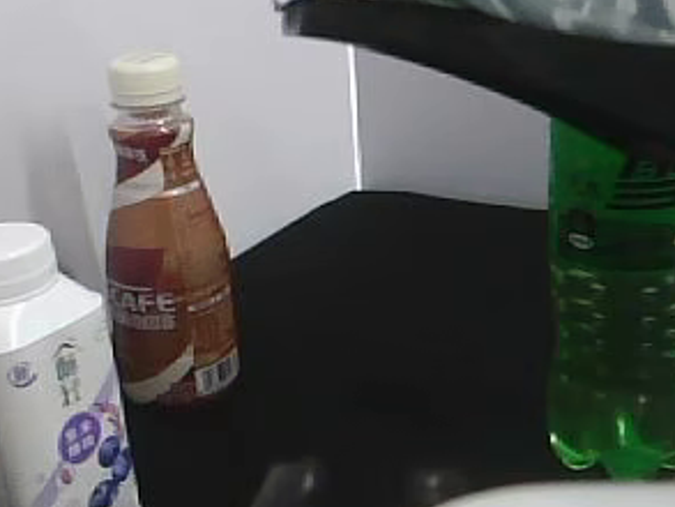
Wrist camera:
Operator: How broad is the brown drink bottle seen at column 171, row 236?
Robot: 5.2 cm.
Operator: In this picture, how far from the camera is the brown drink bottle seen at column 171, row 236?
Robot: 50.9 cm.
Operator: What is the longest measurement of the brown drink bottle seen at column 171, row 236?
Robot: 16.0 cm.
